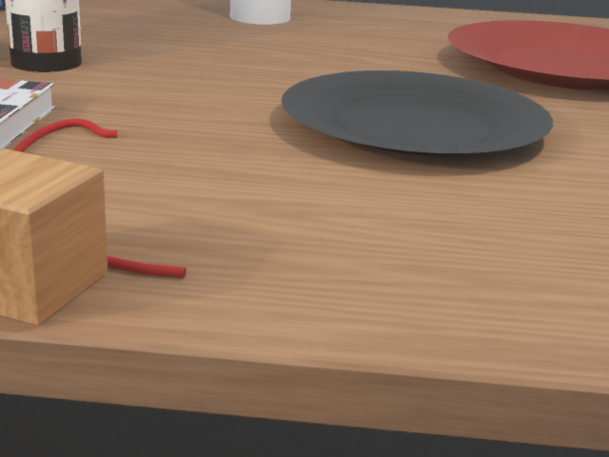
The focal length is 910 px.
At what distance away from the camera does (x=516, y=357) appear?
361mm

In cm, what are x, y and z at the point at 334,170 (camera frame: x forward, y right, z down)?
(53.5, 1.8, -3.4)

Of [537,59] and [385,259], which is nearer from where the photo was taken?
[385,259]

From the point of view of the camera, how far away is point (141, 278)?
0.40 m

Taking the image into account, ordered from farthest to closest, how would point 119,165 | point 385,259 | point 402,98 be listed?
point 402,98
point 119,165
point 385,259

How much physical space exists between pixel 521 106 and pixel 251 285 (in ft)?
1.00

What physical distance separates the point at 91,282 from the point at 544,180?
281 millimetres

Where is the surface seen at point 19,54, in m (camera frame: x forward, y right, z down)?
(0.688, -0.217, -0.132)

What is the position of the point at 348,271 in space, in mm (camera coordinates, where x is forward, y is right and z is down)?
(420, 20, 20)

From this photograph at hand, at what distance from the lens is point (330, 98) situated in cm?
63.6

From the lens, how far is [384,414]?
1.171 ft

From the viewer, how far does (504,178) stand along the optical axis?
538 millimetres

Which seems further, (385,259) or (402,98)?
(402,98)

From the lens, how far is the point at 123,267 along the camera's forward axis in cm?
40.6

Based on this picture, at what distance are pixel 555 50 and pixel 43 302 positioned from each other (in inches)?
23.55

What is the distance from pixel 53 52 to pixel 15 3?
0.04m

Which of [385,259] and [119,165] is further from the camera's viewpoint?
[119,165]

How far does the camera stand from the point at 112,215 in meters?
0.46

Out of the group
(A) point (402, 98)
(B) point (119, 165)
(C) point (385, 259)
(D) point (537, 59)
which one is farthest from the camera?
(D) point (537, 59)

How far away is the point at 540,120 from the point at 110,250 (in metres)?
0.31

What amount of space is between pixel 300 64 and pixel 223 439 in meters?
0.67

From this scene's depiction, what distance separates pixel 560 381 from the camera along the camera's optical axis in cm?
34.8

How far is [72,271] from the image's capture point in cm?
37.6
